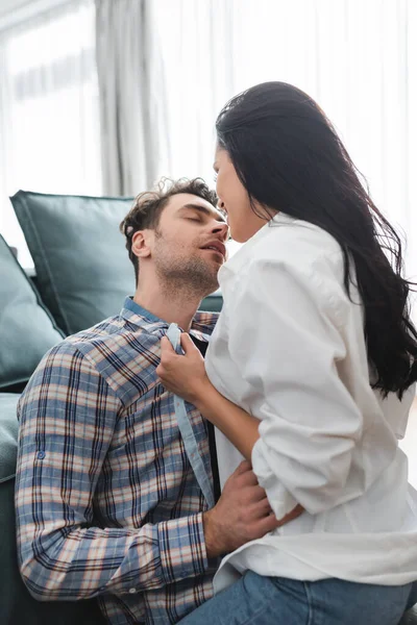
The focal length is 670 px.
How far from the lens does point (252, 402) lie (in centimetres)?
91

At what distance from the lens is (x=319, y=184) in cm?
92

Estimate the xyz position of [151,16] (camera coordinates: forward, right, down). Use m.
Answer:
(4.25, -0.36, -1.89)

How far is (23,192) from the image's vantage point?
1970 mm

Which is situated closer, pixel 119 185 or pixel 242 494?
pixel 242 494

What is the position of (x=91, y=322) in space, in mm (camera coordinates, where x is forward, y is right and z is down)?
(1886, -332, 28)

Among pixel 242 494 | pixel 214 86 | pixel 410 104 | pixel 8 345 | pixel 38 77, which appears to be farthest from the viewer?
pixel 38 77

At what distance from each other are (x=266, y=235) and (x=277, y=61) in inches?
122

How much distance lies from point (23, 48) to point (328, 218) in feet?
17.3

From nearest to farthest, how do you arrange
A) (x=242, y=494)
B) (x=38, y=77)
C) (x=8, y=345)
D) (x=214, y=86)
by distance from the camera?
(x=242, y=494) → (x=8, y=345) → (x=214, y=86) → (x=38, y=77)

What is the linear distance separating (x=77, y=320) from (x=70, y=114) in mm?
3691

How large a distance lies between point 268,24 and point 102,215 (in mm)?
2189

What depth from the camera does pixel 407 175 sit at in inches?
130

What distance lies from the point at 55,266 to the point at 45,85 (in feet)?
13.0

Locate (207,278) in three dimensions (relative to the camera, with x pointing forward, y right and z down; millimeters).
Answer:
(1308, -1, -67)

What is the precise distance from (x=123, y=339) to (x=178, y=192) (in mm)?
470

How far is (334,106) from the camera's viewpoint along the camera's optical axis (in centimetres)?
347

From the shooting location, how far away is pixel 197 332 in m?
1.33

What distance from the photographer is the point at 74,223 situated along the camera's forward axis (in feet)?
6.54

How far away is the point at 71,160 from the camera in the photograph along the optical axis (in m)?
5.25

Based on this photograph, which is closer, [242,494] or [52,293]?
[242,494]

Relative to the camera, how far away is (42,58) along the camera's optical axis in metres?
5.34

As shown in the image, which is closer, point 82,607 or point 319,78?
point 82,607
